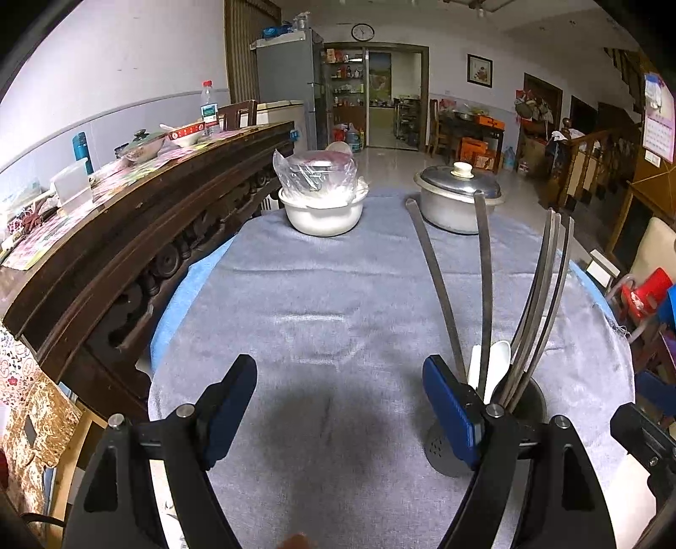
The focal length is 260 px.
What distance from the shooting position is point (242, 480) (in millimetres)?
190

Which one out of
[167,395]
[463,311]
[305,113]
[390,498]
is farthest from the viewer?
[305,113]

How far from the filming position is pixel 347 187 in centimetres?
44.9

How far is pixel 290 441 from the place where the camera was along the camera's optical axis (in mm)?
226

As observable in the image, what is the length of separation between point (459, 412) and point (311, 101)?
2948 millimetres

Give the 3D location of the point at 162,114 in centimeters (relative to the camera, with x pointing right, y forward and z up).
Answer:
(-111.4, 107.2, 111.8)

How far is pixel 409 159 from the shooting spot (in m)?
3.411

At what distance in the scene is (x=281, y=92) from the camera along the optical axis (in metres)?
2.126

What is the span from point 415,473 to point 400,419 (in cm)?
6.2

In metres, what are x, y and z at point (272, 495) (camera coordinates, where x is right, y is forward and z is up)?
(-0.061, 0.181, -0.192)

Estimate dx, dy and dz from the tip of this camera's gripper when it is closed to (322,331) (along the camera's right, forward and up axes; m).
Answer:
(-0.020, 0.204, -0.018)

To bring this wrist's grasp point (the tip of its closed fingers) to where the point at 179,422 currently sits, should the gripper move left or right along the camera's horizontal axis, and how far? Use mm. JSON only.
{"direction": "left", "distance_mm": 49}

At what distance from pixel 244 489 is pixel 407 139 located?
530.1 centimetres

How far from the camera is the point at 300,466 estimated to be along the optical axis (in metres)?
0.206

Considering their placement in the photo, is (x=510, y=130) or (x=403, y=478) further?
(x=510, y=130)

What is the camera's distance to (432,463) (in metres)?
0.200

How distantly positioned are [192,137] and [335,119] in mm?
3983

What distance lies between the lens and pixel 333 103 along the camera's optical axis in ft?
11.377

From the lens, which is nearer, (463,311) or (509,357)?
(509,357)

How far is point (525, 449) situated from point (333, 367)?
0.252m

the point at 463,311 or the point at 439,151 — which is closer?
the point at 463,311

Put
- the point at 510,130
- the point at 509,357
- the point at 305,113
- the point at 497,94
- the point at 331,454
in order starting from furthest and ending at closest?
the point at 510,130 > the point at 497,94 > the point at 305,113 > the point at 331,454 > the point at 509,357

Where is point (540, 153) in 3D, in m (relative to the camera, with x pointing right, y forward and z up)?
(3.413, 2.894, 2.294)

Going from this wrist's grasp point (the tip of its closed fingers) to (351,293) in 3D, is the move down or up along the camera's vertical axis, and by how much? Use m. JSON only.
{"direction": "up", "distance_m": 0.030}

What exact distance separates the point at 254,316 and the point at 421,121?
15.189 feet

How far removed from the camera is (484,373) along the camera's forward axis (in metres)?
0.135

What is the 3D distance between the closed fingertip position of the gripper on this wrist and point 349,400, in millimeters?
156
